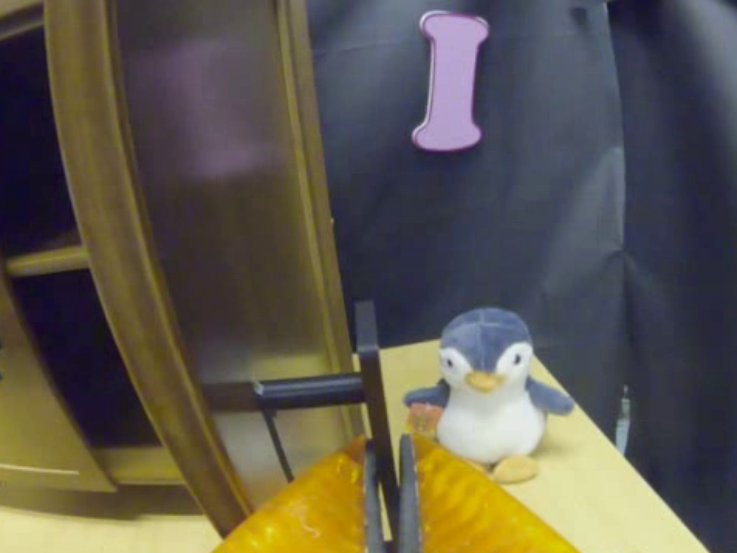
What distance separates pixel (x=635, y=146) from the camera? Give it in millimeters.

Around 797 mm.

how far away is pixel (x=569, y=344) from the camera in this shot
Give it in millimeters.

1098 mm or so.

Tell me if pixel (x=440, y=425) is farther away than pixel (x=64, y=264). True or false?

true

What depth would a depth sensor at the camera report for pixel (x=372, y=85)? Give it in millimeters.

About 883 mm.

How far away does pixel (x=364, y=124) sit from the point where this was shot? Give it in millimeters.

Roughly 916 mm from the viewpoint.

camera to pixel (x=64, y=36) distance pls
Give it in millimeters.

The camera is 77 mm from pixel (x=64, y=36).

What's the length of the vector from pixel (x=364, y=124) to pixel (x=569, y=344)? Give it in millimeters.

~728 mm

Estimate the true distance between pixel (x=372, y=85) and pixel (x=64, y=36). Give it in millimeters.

My estimate is 884 mm.

